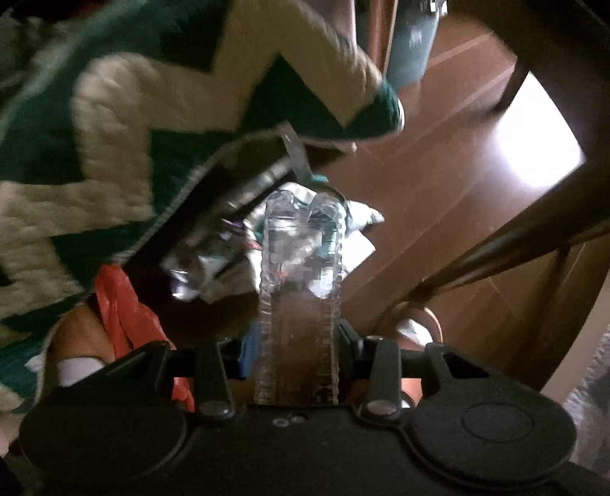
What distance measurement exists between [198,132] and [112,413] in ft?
0.89

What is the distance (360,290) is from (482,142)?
0.41 m

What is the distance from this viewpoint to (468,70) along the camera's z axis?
0.51 metres

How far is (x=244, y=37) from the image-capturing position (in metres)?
0.19

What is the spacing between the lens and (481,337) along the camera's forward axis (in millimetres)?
397

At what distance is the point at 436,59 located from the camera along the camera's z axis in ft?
1.72

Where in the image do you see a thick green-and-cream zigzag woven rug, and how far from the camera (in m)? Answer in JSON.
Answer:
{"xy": [125, 126], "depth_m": 0.185}

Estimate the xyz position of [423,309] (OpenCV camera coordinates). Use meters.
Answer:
(0.186, 0.073, 0.391)

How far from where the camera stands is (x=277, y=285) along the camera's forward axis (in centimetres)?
12.9

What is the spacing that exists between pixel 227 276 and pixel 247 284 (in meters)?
0.04

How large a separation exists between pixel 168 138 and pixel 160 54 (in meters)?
0.09

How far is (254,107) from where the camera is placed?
280 mm

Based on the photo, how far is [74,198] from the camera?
194 mm

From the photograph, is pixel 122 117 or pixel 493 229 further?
pixel 493 229

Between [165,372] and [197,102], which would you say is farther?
[197,102]

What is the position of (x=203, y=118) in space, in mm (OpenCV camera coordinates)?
(-93, -138, 243)

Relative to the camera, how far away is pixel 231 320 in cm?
46.9

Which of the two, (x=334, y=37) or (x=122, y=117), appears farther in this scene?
(x=334, y=37)

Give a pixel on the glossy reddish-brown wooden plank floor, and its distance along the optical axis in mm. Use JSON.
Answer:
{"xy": [438, 198], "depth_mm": 460}
